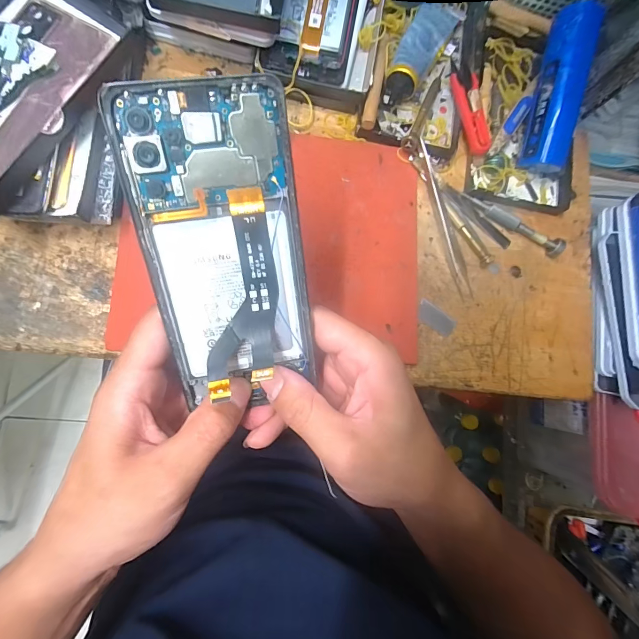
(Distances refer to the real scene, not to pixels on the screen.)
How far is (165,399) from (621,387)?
400 millimetres

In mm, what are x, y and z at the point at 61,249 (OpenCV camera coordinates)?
(-206, -56, 286)

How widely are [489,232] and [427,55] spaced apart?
0.585 feet

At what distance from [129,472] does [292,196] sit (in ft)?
0.494

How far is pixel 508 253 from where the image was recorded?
0.345 m

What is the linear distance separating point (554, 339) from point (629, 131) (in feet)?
1.214

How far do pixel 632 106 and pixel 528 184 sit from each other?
282mm

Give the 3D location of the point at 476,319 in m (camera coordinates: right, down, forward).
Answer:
(0.146, 0.000, 0.333)

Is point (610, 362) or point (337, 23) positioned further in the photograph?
point (610, 362)

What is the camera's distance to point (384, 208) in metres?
0.327

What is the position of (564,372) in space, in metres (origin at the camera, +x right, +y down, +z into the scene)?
(0.232, 0.050, 0.337)

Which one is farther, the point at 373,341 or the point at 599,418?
the point at 599,418

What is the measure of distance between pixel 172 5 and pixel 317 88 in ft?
0.400

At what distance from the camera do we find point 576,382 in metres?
0.338

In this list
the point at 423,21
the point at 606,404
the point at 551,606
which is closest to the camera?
the point at 551,606

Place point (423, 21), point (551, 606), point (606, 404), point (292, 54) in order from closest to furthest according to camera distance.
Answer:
point (551, 606), point (292, 54), point (423, 21), point (606, 404)

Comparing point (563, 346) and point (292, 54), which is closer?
point (292, 54)

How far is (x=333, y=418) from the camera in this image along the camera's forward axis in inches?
7.23

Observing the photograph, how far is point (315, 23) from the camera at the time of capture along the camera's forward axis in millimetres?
302

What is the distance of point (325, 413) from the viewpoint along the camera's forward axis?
0.184 m

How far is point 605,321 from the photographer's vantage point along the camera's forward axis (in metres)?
0.354

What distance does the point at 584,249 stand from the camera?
1.166 feet

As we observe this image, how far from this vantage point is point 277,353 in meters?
0.199
